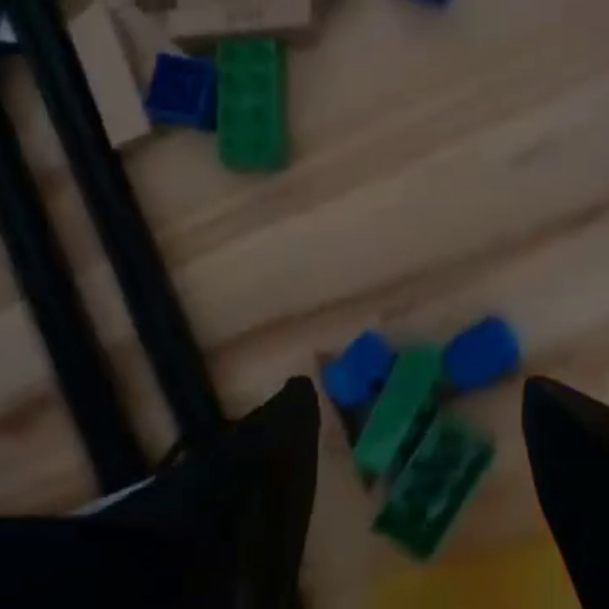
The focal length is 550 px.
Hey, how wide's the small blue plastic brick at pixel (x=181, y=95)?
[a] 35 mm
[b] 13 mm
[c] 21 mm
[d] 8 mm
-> [a] 35 mm
